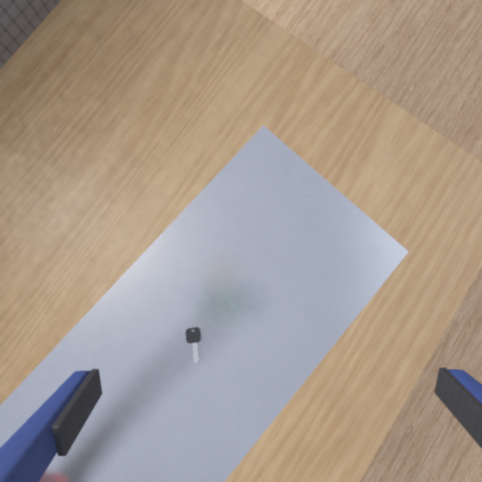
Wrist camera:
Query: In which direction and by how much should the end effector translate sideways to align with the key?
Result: Centering the tool tip on the key calls for a sideways translation of 2.6 inches left.
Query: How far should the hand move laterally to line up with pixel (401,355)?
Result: Seen from the wrist camera, pixel (401,355) is offset from the fingertips by 8.0 inches right.
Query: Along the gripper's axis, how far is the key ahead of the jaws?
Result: The approach depth from the fingertips to the key is about 9.6 inches.
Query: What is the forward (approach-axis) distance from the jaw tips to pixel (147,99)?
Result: The forward distance from the fingertips along the tool axis to pixel (147,99) is 14.2 inches.
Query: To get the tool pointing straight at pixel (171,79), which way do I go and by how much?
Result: Relative to where the gripper currently aims, pixel (171,79) lies 4.0 inches left and 7.0 inches up.
